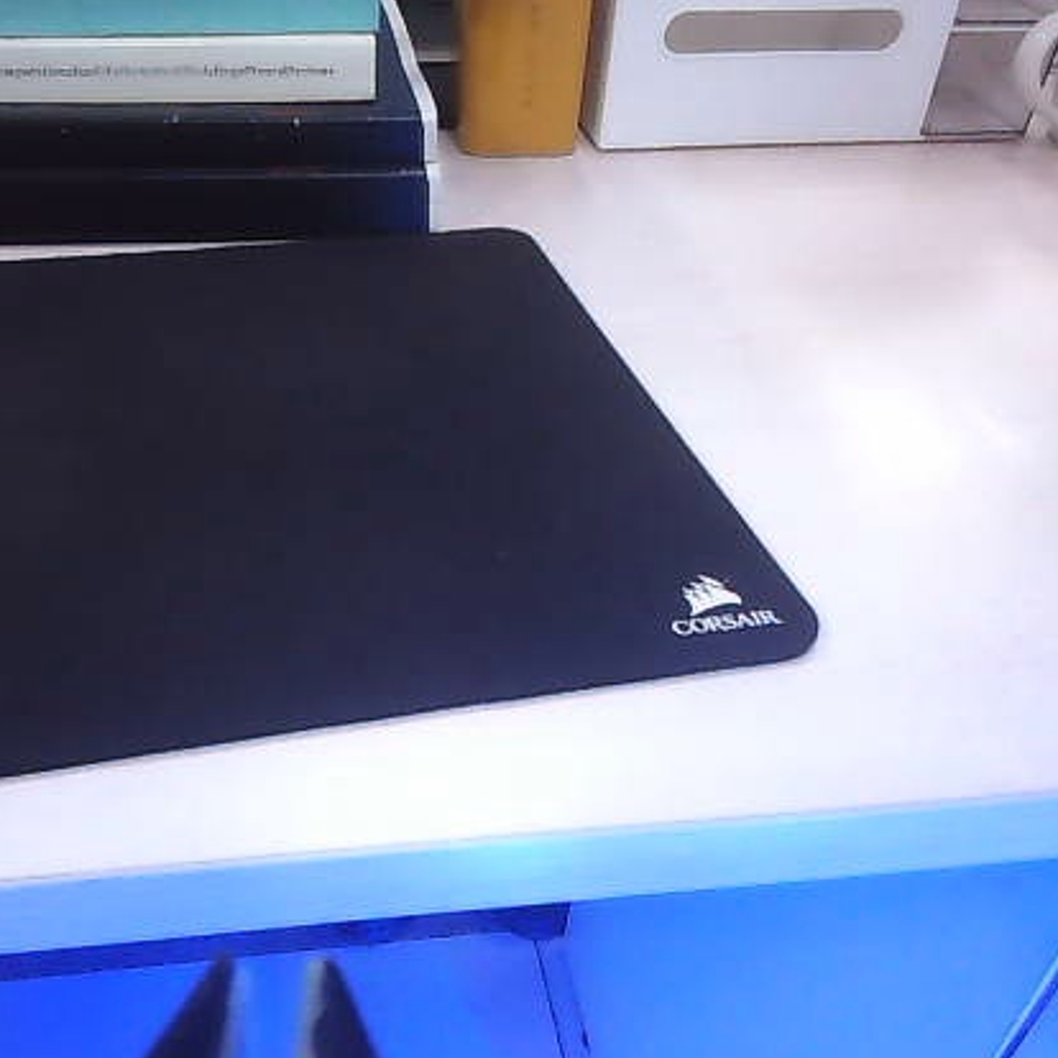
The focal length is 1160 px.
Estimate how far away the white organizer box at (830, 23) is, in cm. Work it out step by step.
Real span: about 21.6 cm
Opposite edges: (594, 23), (1028, 23)
Apparent span = 1028 - 594 = 434 px
Distance = focal length * real span / apparent span = 1160 * 21.6 / 434 = 57.7 cm
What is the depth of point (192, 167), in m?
0.48
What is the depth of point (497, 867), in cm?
25.7
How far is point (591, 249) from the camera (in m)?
0.49
